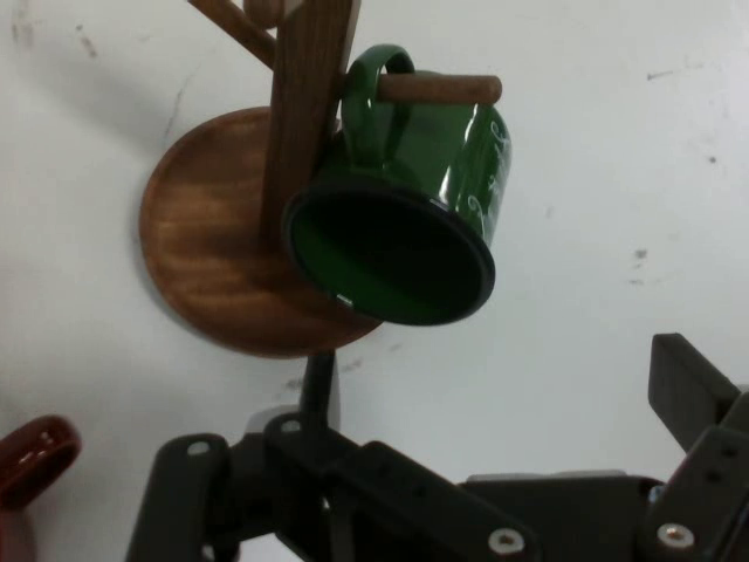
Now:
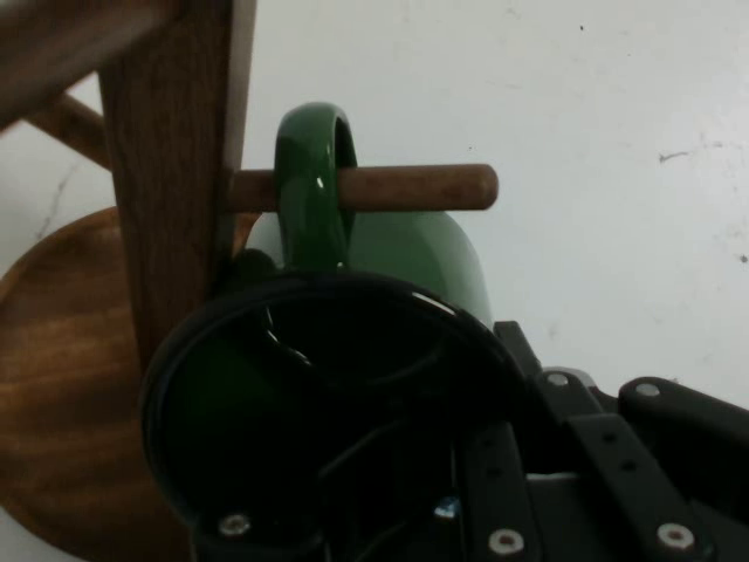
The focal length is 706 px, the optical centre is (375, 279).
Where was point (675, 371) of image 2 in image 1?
[645, 242]
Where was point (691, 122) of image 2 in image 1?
[678, 47]
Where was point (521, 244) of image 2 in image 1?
[529, 143]
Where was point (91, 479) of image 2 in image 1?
[225, 288]
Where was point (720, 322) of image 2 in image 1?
[685, 207]
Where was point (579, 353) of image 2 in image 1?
[570, 226]
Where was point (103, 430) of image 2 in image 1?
[230, 257]
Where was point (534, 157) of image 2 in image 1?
[543, 75]
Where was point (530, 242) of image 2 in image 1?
[536, 142]
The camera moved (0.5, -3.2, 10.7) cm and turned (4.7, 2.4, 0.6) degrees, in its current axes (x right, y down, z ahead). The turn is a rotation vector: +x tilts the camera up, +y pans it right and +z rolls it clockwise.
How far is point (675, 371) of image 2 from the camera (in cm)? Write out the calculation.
Match in image 1: (645, 242)
Lens distortion: small
Corrected for the turn = (645, 242) rotated by (-4.7, -2.4, -0.6) degrees = (611, 297)
Disparity in y = 297 - 371 = -74 px
Pixels from centre = 297 - 279 = 18 px
Depth = (focal length * move down - pixels from centre * move ahead) / disparity = (706 * (-3.2) - 18 * 10.7) / (-74) = (-2259.2 - 192.6) / (-74) = -2451.8 / (-74) = 33.1 cm
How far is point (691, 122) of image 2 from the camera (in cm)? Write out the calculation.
Match in image 1: (678, 47)
Lens distortion: small
Corrected for the turn = (678, 47) rotated by (-4.7, -2.4, -0.6) degrees = (635, 110)
Disparity in x = 635 - 691 = -56 px
Pixels from centre = 635 - 375 = 260 px
Depth = (focal length * move right - pixels from centre * move ahead) / disparity = (706 * 0.5 - 260 * 10.7) / (-56) = (353 - 2782) / (-56) = -2429 / (-56) = 43.4 cm
